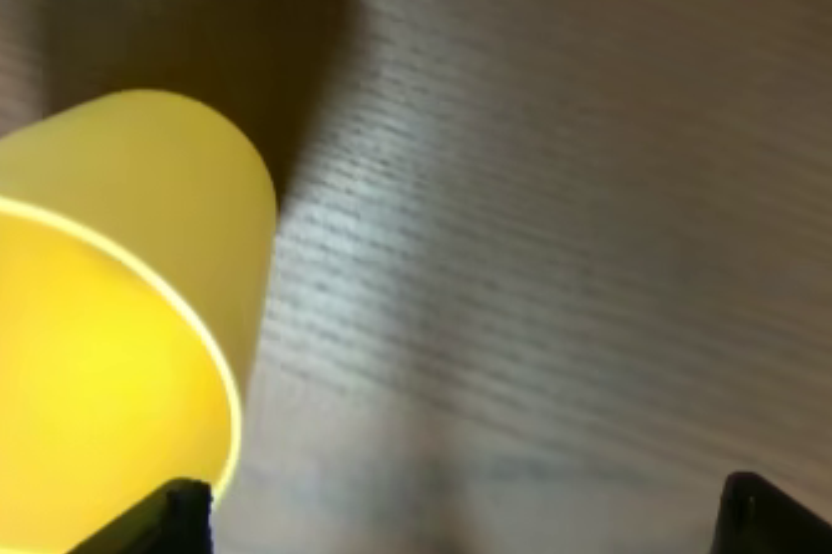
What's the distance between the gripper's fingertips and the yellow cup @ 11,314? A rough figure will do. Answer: roughly 5 inches
